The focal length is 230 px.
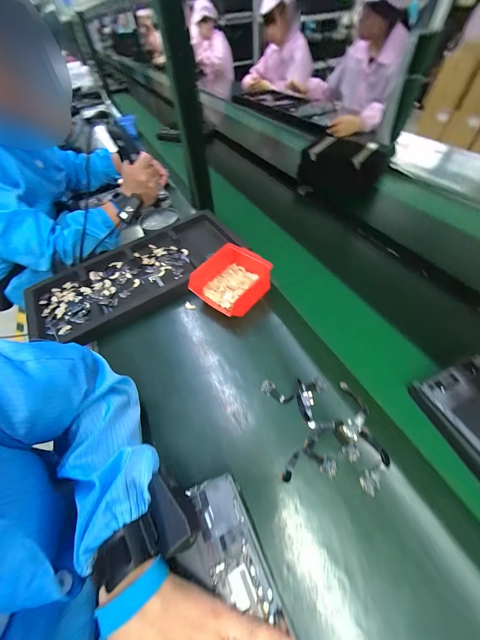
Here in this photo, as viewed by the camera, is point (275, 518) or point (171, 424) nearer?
point (275, 518)

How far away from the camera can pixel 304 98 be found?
129.9cm

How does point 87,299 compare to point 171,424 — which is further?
point 87,299

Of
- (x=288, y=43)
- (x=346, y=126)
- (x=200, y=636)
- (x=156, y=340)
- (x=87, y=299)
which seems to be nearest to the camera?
(x=200, y=636)

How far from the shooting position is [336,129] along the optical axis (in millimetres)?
960

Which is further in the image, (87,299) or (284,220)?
(284,220)

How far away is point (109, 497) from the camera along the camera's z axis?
228 mm

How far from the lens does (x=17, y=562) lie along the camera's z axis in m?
0.155

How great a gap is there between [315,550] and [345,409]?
6.64 inches

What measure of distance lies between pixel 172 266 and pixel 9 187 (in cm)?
36.3

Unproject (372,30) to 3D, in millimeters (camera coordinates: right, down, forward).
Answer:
(528, -1154, 928)

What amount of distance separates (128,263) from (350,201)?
78.2cm

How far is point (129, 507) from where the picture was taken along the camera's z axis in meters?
0.235

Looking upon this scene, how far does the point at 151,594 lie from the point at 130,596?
0.69 inches

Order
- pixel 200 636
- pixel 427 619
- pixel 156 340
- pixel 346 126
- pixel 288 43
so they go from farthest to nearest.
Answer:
pixel 288 43, pixel 346 126, pixel 156 340, pixel 427 619, pixel 200 636

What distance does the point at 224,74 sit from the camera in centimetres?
195.5

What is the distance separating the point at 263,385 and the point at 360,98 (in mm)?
1424

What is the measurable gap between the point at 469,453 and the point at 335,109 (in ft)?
4.414

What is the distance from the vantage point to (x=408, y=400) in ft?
1.163

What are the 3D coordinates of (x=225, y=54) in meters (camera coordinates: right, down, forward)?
(-0.113, -2.026, 1.780)

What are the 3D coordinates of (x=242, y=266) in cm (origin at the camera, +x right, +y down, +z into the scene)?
(0.5, -12.1, 52.6)

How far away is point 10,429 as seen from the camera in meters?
0.209

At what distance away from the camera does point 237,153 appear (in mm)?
1109
